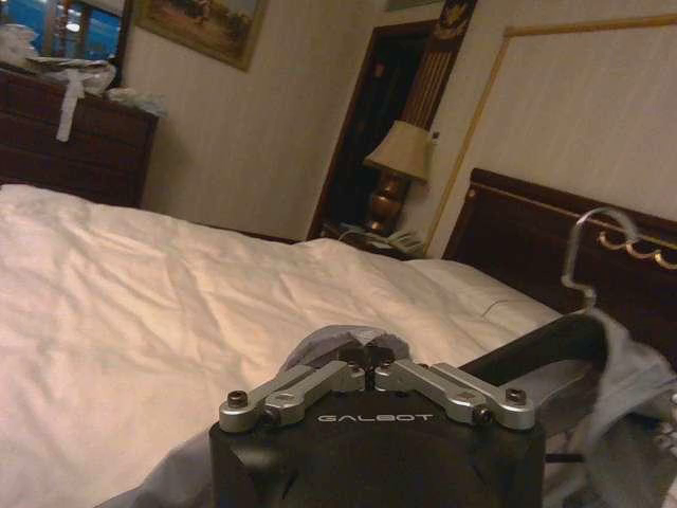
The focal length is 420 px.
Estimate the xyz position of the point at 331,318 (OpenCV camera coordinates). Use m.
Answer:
(-0.025, 0.166, 1.183)

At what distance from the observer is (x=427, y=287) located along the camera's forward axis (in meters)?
1.681

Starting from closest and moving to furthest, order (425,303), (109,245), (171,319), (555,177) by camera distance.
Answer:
1. (171,319)
2. (109,245)
3. (425,303)
4. (555,177)

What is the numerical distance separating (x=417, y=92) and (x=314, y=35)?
112.5 cm

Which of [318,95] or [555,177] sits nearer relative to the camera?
[555,177]

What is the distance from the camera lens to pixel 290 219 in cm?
404.3

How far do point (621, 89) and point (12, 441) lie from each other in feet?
7.813

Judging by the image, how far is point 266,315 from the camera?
3.417 feet

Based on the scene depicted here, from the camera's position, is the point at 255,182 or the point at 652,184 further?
the point at 255,182

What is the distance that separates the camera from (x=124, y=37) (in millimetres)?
2831

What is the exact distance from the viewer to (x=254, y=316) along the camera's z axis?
3.323 feet

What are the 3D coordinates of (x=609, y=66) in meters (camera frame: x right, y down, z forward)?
(1.258, -0.904, 1.929)

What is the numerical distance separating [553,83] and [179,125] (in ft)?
8.589

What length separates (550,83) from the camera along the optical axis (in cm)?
216.4

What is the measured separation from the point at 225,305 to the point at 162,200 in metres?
2.714

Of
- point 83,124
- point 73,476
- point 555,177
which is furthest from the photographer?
point 83,124

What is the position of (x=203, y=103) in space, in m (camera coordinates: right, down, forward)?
(-1.080, -1.235, 3.273)

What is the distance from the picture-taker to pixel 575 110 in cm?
203.5

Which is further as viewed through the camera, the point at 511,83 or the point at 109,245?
the point at 511,83

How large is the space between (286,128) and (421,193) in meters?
1.492

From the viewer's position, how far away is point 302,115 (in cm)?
370.2

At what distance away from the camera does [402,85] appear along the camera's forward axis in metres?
3.600

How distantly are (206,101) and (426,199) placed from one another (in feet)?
6.248
